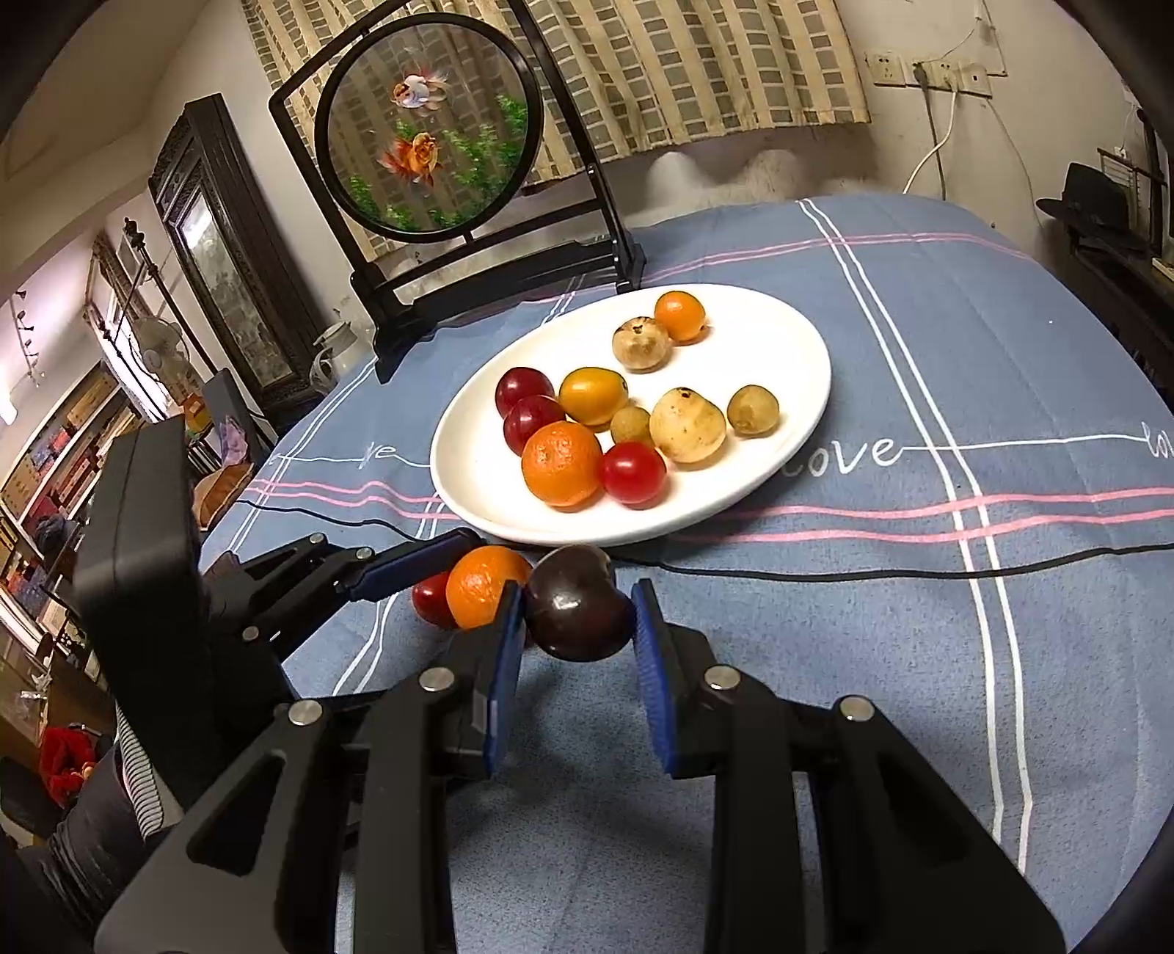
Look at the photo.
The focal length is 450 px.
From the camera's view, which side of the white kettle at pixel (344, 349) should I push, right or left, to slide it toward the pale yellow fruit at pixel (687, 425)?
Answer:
left
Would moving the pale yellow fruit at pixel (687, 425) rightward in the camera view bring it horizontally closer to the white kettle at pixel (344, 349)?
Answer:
no
